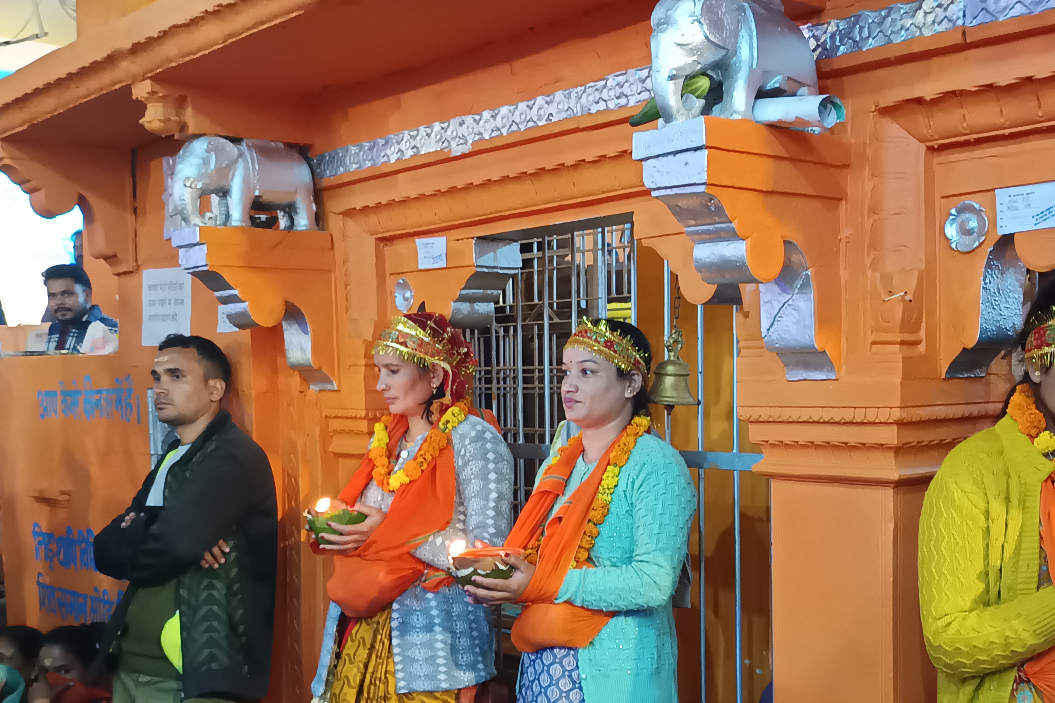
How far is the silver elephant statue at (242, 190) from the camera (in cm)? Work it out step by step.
Edges: (165, 185), (313, 181)
Physical size ≈ 39.3 cm
Size in the image = √((313 − 165)² + (185 − 181)²) = 148 px
Focal length ≈ 940 px
Distance = focal length × physical size ÷ size in the image = 940 × 39.3 ÷ 148 = 249.6 cm
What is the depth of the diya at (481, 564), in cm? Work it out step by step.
Edges: (451, 563), (519, 552)
Physical size ≈ 15.4 cm
Size in the image = √((519 − 451)² + (563 − 552)²) = 69 px
Distance = focal length × physical size ÷ size in the image = 940 × 15.4 ÷ 69 = 209.8 cm
